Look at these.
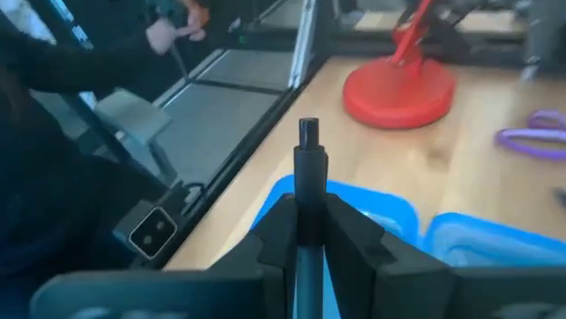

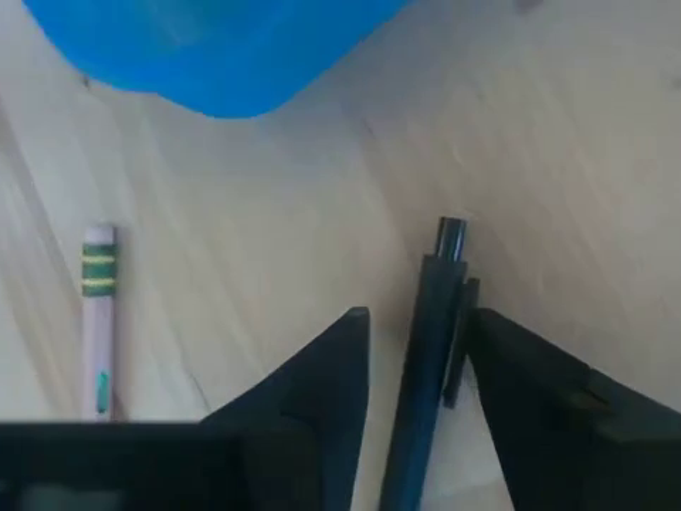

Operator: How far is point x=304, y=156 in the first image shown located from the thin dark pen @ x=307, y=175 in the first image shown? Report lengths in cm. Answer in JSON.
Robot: {"estimate_cm": 0.6}
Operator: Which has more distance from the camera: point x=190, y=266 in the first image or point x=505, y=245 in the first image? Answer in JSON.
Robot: {"estimate": "point x=190, y=266 in the first image"}
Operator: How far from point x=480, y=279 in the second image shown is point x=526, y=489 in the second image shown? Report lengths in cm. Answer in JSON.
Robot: {"estimate_cm": 4.0}
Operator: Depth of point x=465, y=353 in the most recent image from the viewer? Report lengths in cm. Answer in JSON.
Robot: {"estimate_cm": 9.8}
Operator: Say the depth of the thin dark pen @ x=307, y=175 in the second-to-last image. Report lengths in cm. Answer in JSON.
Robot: {"estimate_cm": 9.1}
